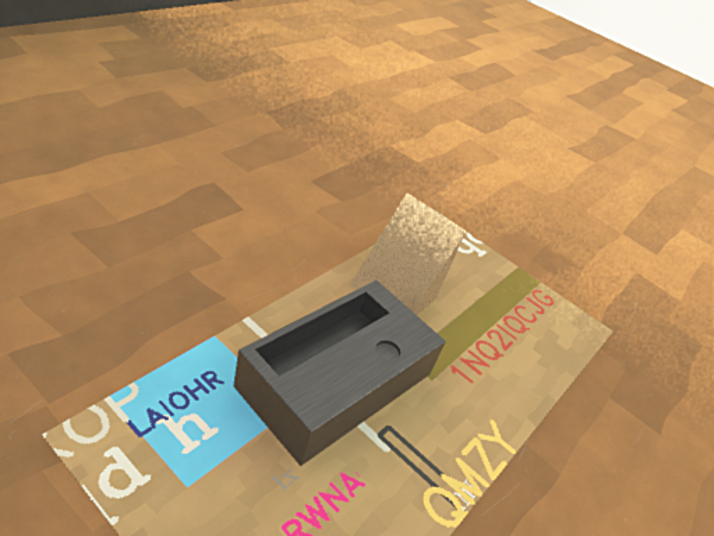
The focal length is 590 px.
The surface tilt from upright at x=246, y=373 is 0°.
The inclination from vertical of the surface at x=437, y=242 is 33°.
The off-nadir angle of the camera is 50°.
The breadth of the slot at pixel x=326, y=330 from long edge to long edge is 1.0 inches.
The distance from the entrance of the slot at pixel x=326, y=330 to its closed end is 0.8 inches.
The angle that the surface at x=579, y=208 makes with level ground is 0°.
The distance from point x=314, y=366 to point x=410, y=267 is 5.4 inches.
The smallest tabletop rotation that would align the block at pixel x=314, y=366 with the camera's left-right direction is 43°.
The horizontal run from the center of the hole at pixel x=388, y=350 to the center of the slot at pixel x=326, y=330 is 1.7 inches.
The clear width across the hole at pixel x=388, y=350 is 0.7 inches.
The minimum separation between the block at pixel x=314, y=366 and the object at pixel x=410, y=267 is 0.6 inches.
